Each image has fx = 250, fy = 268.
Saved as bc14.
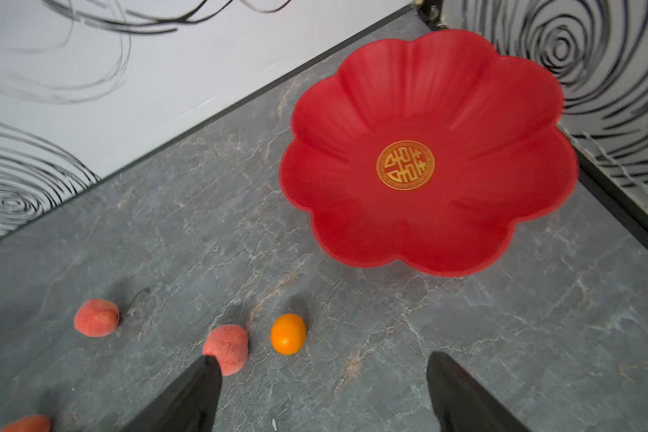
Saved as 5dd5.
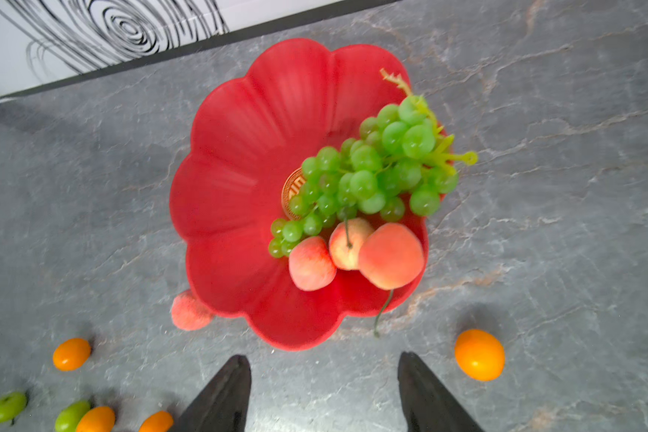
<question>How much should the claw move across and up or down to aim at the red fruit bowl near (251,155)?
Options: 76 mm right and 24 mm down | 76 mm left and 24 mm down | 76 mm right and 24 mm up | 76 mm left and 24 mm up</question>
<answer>76 mm left and 24 mm up</answer>
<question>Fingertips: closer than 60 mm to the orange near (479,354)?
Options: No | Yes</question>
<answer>No</answer>
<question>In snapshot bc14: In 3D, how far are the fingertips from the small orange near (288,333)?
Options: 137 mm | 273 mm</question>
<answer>137 mm</answer>
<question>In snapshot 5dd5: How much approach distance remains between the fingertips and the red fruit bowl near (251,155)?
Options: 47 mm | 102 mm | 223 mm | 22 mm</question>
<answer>223 mm</answer>
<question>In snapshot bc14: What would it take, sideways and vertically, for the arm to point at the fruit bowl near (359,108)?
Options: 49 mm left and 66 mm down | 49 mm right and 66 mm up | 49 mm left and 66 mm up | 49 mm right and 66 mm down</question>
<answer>49 mm right and 66 mm up</answer>
